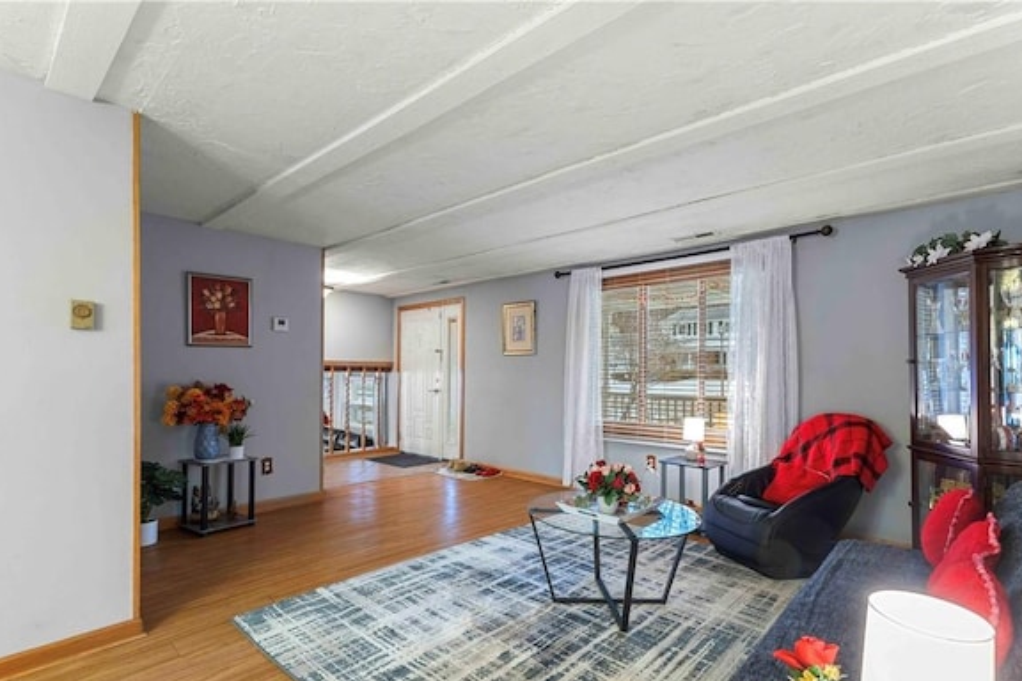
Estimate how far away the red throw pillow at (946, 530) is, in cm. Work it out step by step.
Opposite edges: (974, 492), (920, 549)
True size: about 30.9 cm
Apparent size = sqrt((974 - 920)^2 + (549 - 492)^2) = 79 px
Focal length: about 520 px
Depth = focal length * true size / apparent size = 520 * 30.9 / 79 = 203.4 cm
